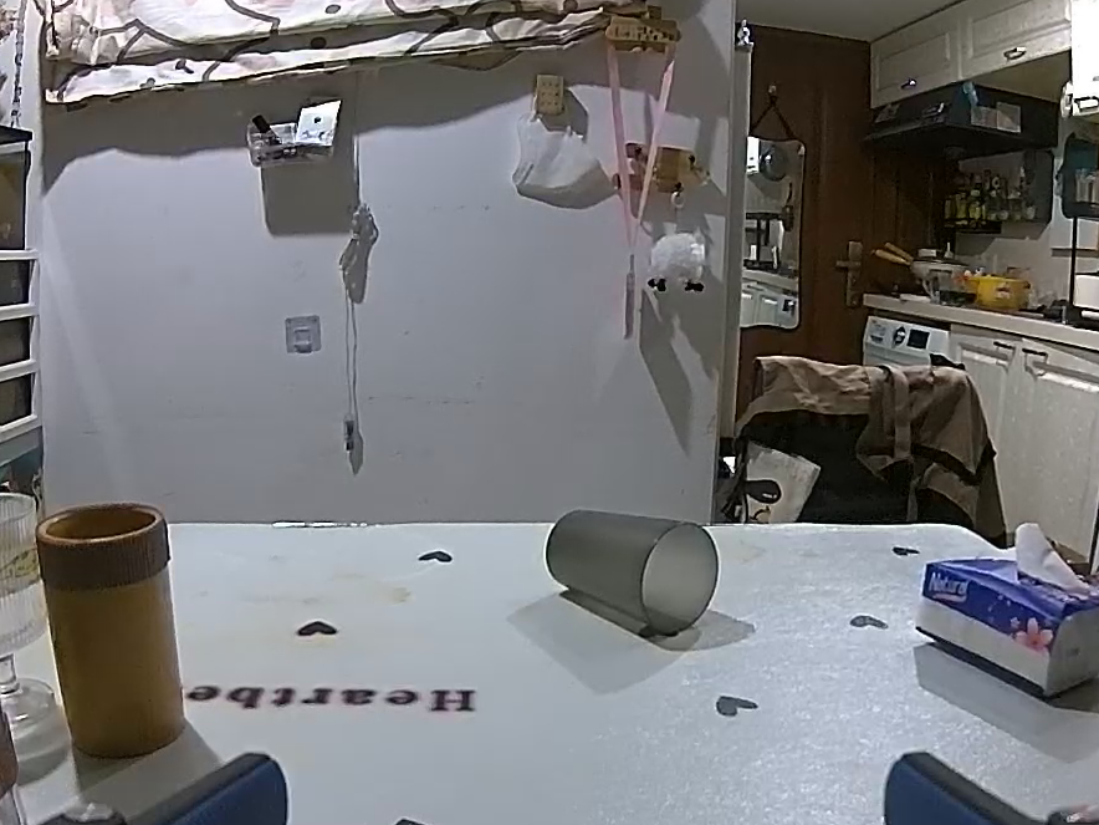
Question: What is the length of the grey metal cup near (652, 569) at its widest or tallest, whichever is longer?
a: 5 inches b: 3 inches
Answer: a

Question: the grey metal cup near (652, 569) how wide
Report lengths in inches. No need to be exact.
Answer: 3 inches

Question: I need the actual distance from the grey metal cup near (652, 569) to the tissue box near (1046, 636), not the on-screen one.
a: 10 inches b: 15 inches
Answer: a

